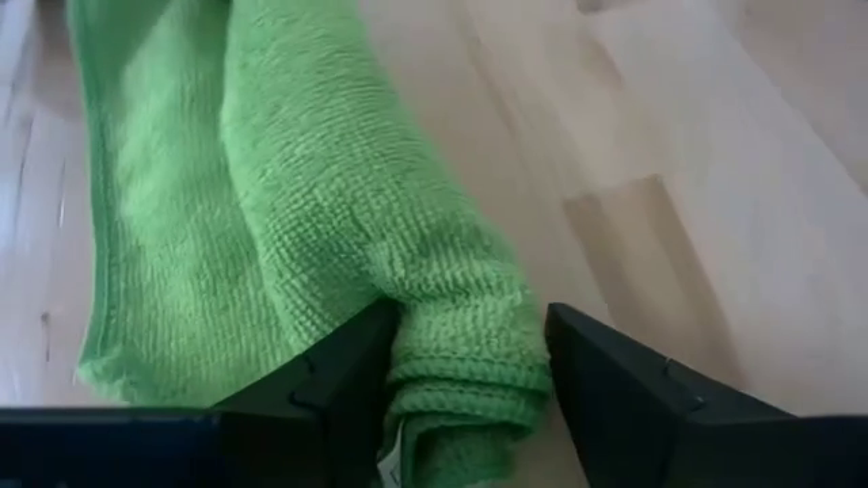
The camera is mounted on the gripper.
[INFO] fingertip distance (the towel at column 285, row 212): 5 centimetres
